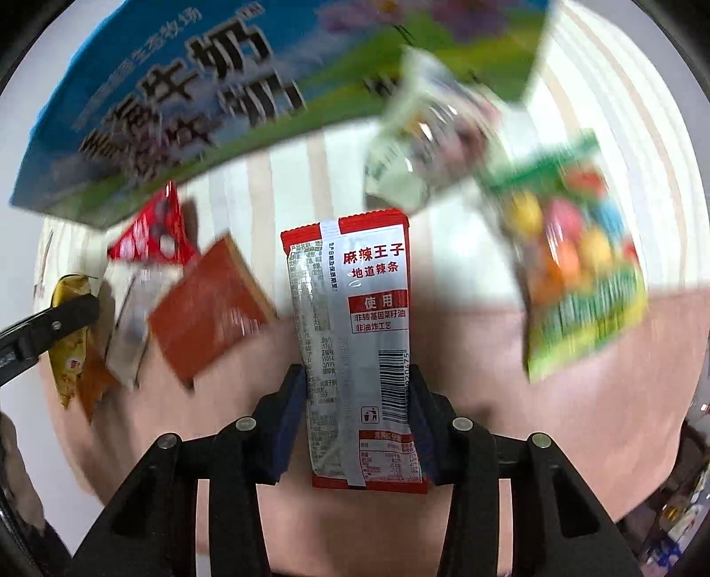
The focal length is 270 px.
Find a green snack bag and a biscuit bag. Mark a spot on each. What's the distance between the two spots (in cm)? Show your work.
Green snack bag: at (560, 217), depth ≈ 9.0 cm
Biscuit bag: at (349, 267), depth ≈ 10.1 cm
Gap across the image ≈ 9.6 cm
Depth gap = 10.1 − 9.0 = 1.1 cm
Straight-line distance = √(gap across the image² + depth gap²) = √(9.6² + 1.1²) = 9.7 cm
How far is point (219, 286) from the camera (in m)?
0.125
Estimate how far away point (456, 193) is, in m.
0.108
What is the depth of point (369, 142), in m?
0.108
